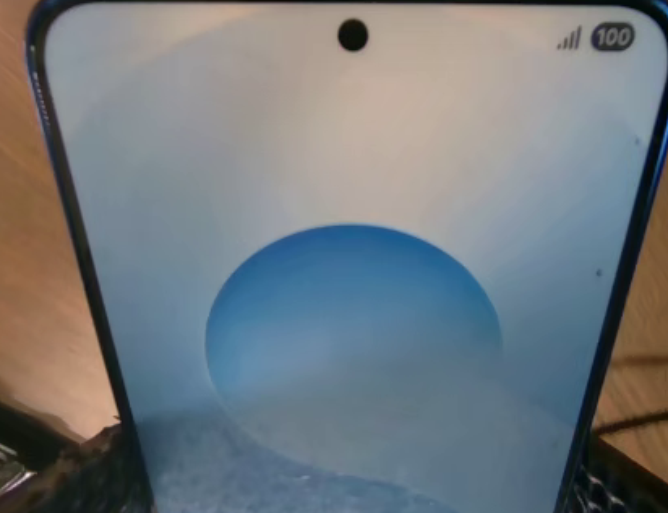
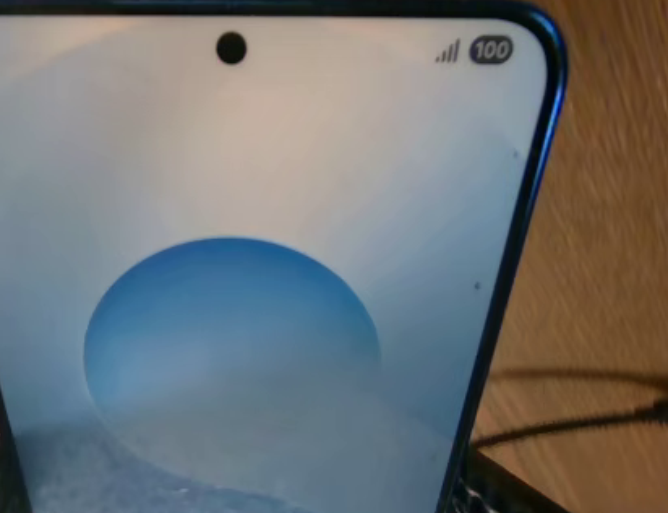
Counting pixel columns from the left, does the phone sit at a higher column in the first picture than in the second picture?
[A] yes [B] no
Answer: A
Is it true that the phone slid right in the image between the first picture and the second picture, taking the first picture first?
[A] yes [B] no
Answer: B
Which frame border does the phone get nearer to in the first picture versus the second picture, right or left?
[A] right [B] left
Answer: A
